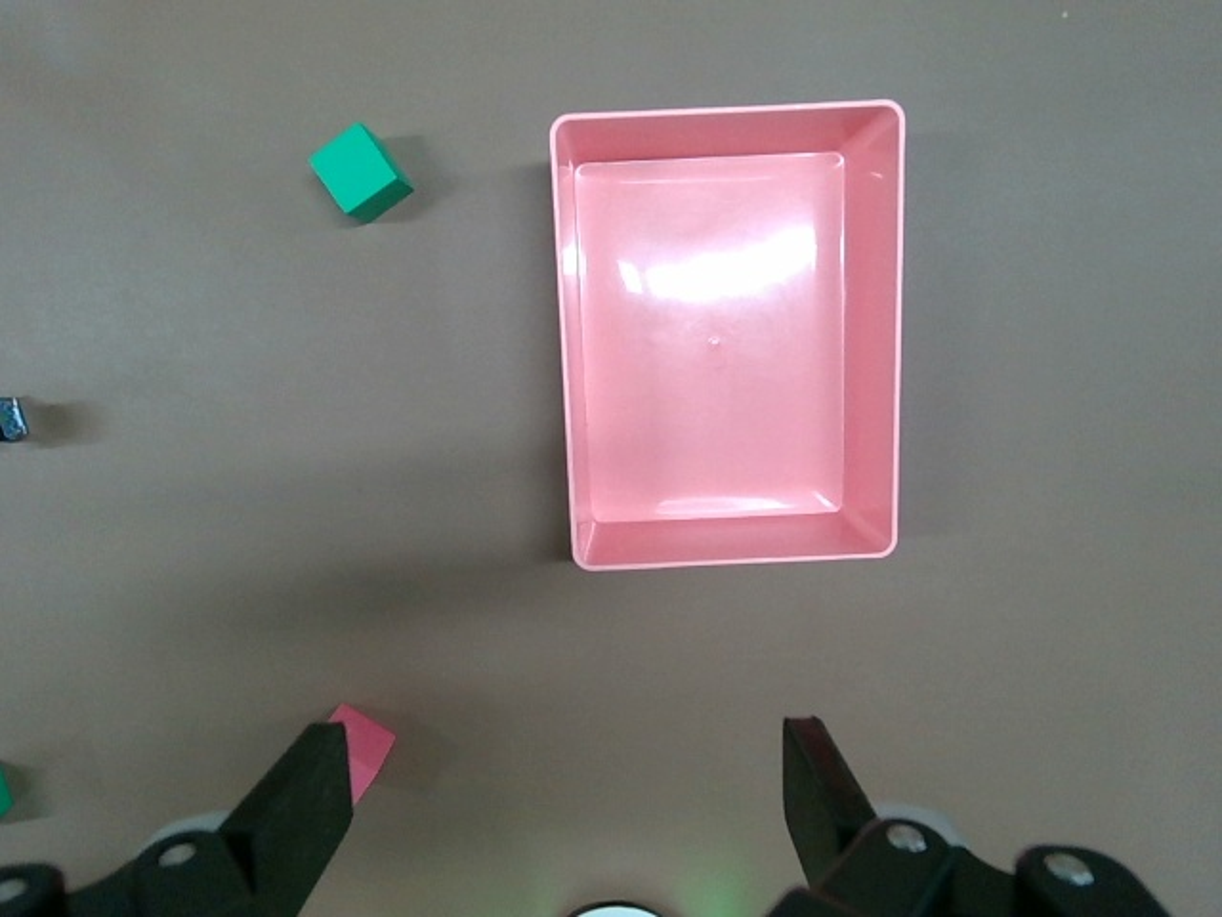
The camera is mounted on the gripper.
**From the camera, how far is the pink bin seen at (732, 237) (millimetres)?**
Approximately 597 mm.

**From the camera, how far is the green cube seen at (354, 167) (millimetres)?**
Approximately 550 mm.

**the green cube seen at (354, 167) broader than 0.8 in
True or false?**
True.

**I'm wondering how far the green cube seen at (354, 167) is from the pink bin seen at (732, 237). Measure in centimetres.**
Approximately 29.6 cm.

